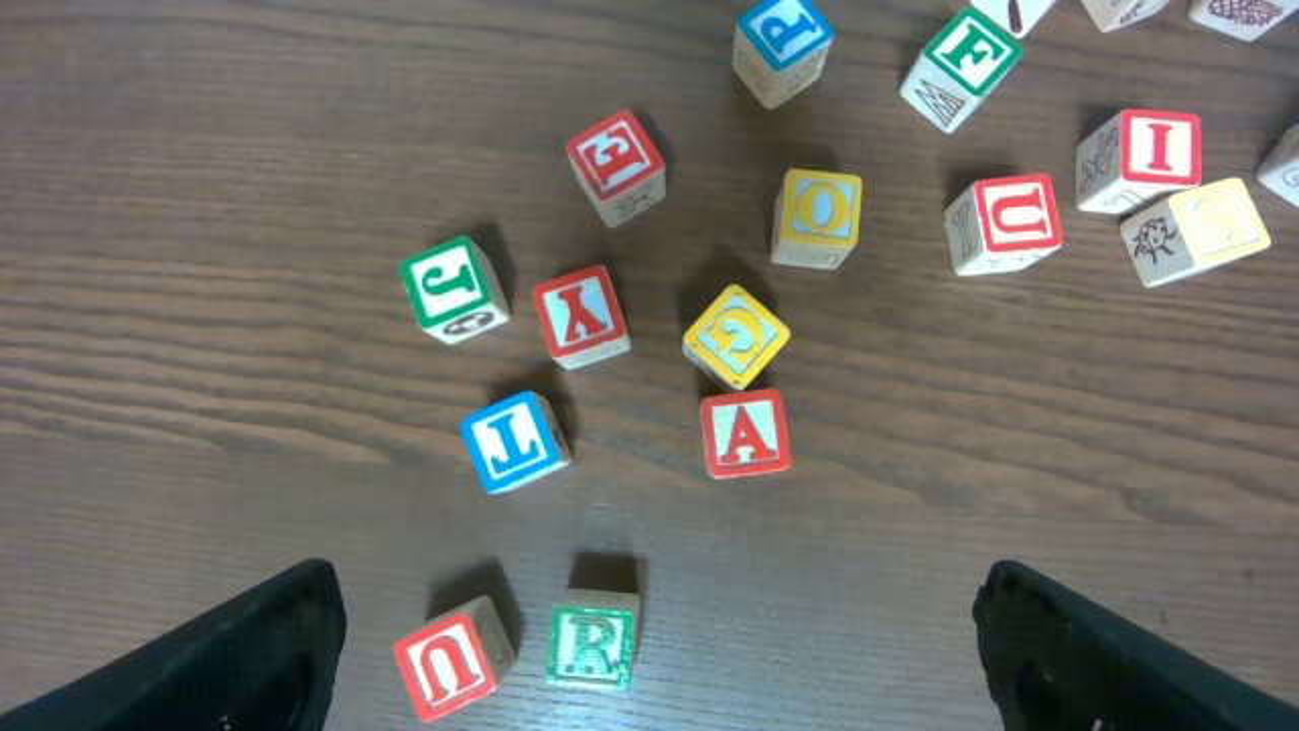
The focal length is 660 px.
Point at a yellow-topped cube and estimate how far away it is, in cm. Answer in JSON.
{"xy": [737, 336], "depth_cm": 24.7}
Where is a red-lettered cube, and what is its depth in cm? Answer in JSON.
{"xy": [579, 313], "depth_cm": 25.1}
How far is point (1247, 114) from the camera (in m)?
0.28
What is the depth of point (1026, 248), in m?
0.25
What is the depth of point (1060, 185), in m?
0.28
